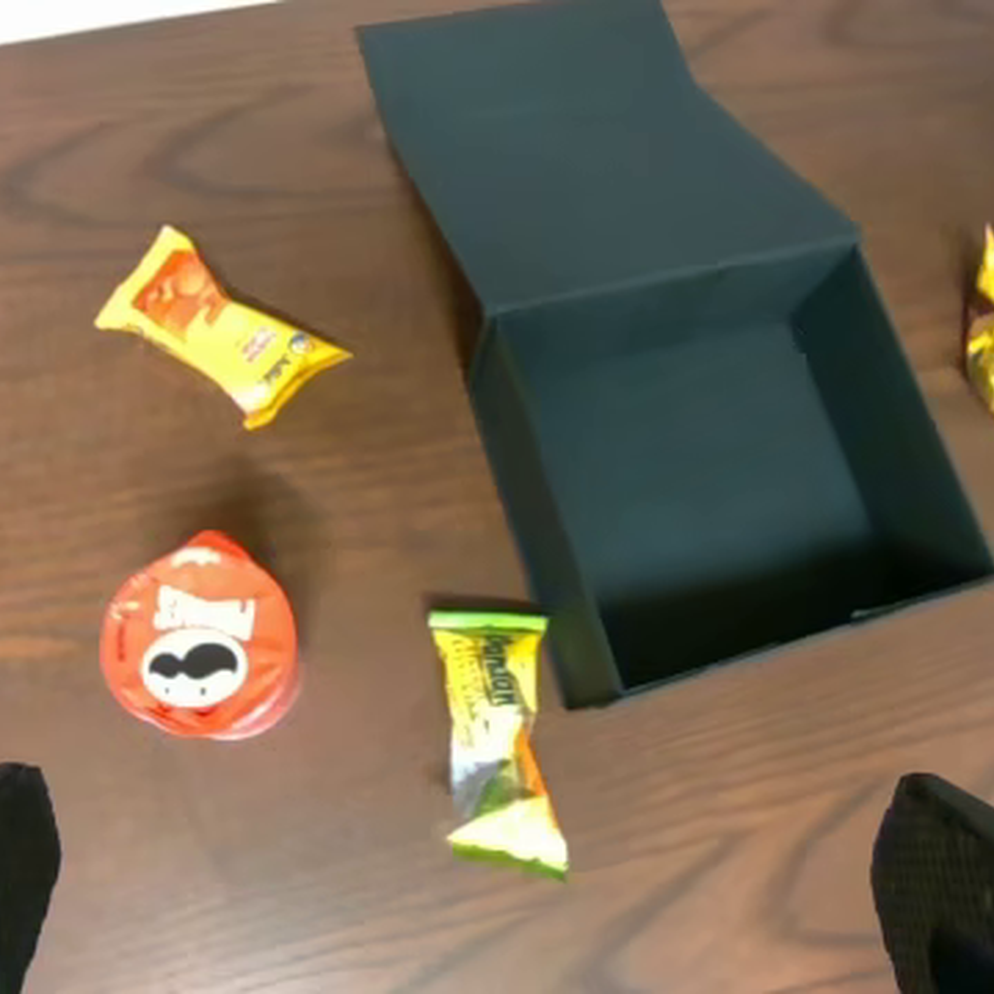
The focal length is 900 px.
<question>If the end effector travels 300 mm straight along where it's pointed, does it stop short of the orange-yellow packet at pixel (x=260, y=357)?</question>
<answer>Yes.</answer>
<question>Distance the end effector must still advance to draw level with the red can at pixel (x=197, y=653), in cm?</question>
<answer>20.8 cm.</answer>
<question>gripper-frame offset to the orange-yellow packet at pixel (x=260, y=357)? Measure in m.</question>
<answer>0.100 m left, 0.062 m down, 0.364 m forward.</answer>
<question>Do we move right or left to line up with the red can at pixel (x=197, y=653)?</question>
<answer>Left.</answer>
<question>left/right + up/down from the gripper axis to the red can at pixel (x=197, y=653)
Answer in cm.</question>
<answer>9.9 cm left, 13.0 cm down.</answer>
